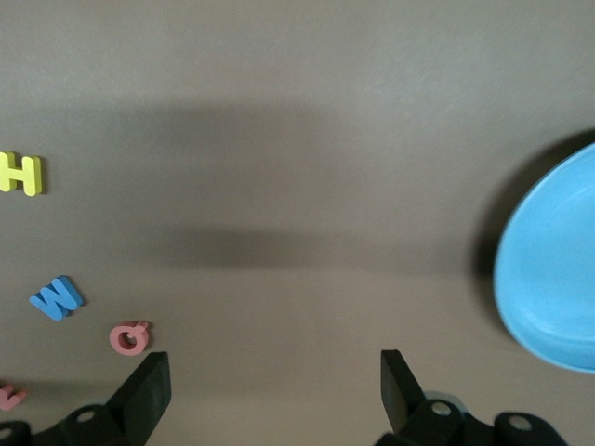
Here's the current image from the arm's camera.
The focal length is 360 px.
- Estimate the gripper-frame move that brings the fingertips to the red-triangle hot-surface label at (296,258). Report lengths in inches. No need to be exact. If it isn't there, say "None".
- None
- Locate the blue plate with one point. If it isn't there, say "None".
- (553,269)
